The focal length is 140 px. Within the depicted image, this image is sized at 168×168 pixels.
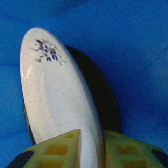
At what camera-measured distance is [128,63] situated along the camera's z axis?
0.108 metres

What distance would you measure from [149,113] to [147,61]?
0.125 ft

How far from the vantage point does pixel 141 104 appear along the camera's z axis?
103 mm

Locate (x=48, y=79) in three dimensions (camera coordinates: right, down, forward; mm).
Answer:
(-36, -5, 143)

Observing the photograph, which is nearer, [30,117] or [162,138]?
[162,138]

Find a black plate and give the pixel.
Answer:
(108, 112)

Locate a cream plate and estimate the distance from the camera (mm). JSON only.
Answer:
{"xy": [59, 91], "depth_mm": 134}

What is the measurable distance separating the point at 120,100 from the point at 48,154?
7.2cm

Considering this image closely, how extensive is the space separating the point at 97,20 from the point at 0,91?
0.467 ft

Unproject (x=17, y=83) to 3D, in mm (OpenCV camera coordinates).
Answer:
(-89, 0, 186)

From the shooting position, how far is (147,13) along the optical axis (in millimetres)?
95

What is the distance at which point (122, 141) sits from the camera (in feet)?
0.232

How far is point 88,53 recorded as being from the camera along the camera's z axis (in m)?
0.137

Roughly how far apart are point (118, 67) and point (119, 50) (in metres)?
0.014

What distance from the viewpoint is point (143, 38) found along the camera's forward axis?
0.098 metres

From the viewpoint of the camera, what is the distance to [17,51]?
17.9cm

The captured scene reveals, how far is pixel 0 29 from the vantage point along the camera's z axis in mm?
161

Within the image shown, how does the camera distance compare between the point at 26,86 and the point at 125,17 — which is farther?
the point at 26,86

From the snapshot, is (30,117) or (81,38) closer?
(81,38)
